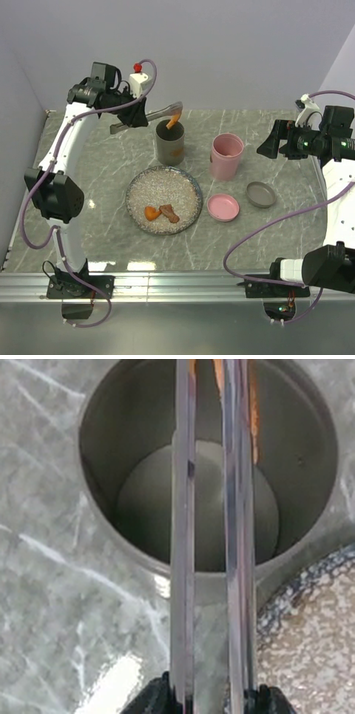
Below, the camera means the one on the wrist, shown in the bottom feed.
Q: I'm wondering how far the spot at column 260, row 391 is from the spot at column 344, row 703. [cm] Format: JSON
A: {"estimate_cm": 20.3}
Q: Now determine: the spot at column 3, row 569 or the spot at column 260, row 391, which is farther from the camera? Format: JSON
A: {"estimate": "spot at column 3, row 569"}
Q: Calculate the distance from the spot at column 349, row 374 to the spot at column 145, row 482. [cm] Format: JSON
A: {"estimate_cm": 15.6}
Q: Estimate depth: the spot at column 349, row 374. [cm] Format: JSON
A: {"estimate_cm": 42.4}
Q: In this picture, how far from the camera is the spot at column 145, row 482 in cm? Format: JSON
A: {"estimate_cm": 40.1}
